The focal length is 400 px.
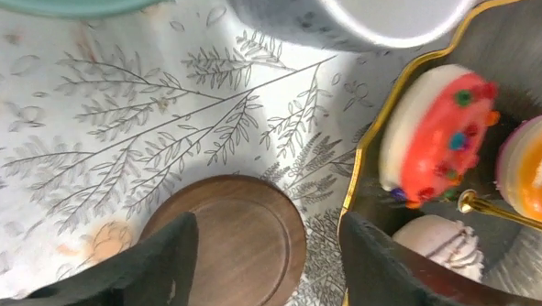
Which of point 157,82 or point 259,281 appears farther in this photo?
point 259,281

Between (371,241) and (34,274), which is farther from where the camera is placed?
(34,274)

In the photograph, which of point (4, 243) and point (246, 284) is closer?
point (4, 243)

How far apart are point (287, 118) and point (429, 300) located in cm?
14.5

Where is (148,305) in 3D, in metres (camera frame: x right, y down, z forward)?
(-0.028, 0.035, 0.089)

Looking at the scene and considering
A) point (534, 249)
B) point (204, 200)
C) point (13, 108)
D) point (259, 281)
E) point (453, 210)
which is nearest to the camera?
point (13, 108)

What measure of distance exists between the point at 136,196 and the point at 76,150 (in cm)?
3.2

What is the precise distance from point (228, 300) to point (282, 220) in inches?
2.02

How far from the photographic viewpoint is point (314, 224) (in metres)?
0.222

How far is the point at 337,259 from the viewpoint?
0.765ft

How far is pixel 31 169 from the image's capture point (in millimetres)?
162

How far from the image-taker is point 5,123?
156 millimetres

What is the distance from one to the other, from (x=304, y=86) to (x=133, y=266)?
5.41 inches

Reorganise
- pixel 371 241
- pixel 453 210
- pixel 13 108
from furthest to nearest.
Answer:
pixel 453 210
pixel 13 108
pixel 371 241

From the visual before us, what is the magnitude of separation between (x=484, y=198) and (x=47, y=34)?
26.7 centimetres

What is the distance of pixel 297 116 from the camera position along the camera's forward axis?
206 mm

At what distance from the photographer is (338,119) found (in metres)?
0.216

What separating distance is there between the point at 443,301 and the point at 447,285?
15mm

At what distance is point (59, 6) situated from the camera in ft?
0.339

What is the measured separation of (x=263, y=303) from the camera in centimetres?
21.2

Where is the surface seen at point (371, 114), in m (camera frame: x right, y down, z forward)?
(0.056, -0.022, 0.224)

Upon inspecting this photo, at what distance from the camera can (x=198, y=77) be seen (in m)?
0.182

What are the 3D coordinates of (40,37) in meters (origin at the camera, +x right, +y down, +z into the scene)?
(-0.090, -0.045, 0.155)
